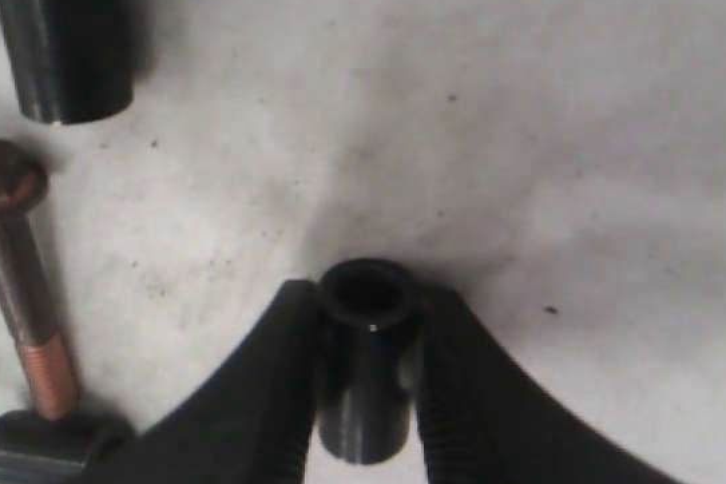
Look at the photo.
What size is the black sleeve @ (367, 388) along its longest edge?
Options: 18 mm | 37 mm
37 mm
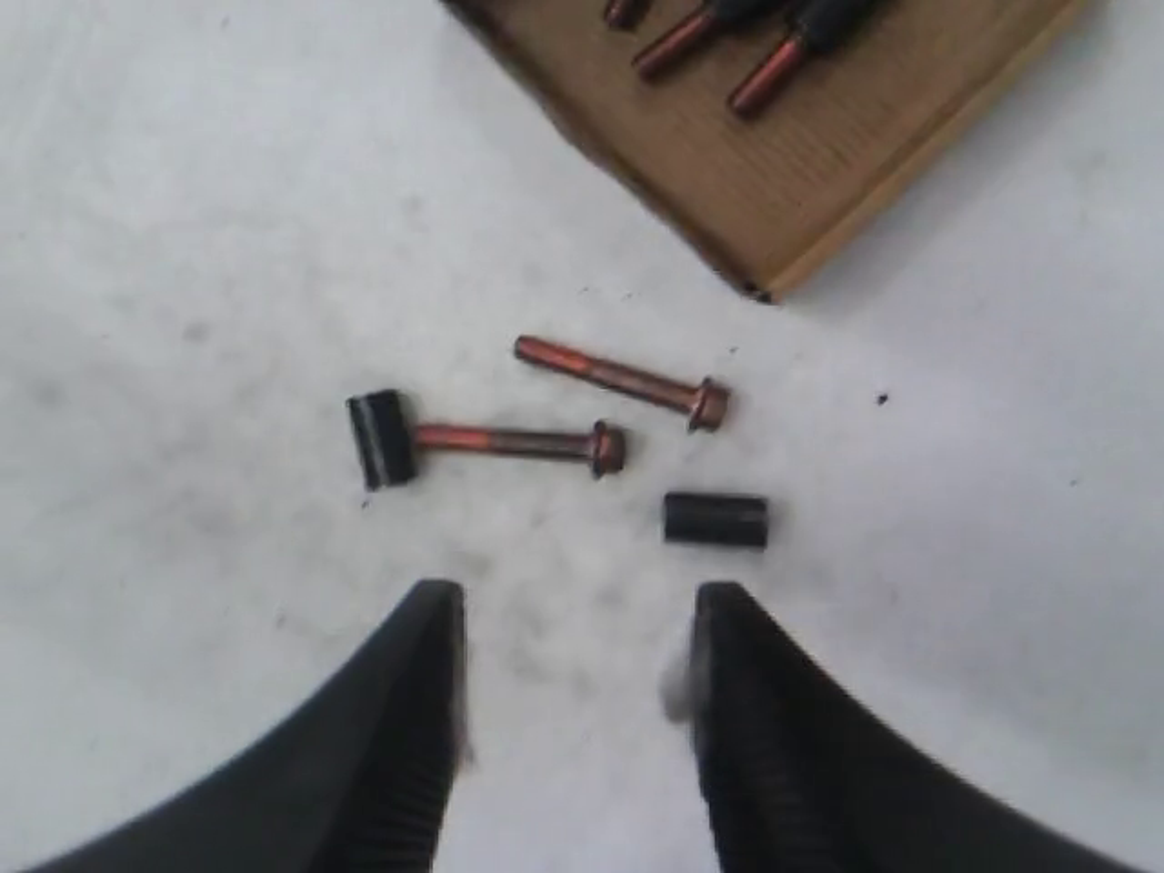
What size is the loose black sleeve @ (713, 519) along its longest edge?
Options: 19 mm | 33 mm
33 mm
